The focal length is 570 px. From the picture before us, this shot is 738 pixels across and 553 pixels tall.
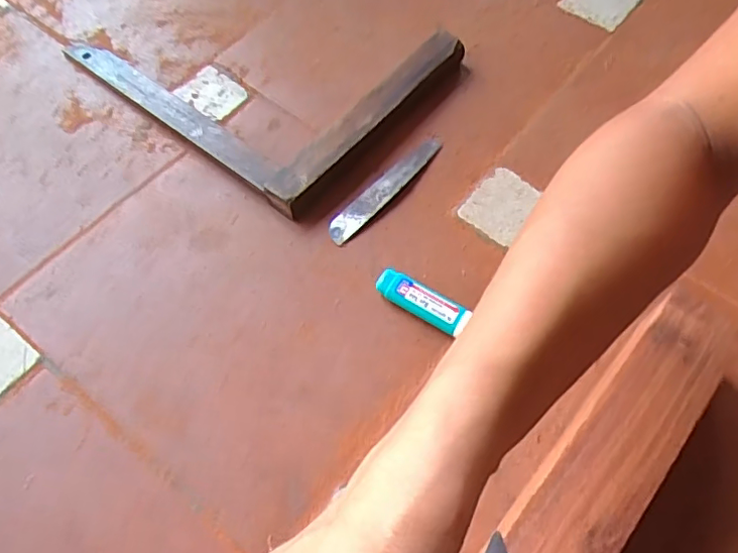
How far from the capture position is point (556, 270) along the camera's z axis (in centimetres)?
22.8

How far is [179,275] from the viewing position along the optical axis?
465 millimetres

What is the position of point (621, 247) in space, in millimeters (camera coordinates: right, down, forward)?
(104, -12, 233)

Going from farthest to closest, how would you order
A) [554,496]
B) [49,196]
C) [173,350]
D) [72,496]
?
[49,196]
[173,350]
[72,496]
[554,496]

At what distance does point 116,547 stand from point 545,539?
27.5cm

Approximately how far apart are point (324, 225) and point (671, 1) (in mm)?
466

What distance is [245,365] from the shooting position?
0.429 meters

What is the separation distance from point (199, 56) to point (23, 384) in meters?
0.356

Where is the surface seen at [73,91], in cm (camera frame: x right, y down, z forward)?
(-29.0, -18.2, 55.7)

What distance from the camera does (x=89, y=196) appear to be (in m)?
0.502

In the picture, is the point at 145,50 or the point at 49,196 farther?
the point at 145,50

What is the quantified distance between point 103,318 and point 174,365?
0.072 meters

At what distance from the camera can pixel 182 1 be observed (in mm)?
620

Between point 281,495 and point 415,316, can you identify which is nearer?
point 281,495

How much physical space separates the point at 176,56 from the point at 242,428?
393mm

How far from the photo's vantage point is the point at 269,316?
446 millimetres

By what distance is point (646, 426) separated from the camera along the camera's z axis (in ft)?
1.169

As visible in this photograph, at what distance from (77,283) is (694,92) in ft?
1.457

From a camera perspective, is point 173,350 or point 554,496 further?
point 173,350

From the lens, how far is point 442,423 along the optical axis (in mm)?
189

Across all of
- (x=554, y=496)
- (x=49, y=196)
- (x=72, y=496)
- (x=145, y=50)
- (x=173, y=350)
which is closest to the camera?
(x=554, y=496)

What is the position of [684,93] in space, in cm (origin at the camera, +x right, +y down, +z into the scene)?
(14.2, -8.2, 25.5)

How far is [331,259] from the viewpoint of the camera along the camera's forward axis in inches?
18.51
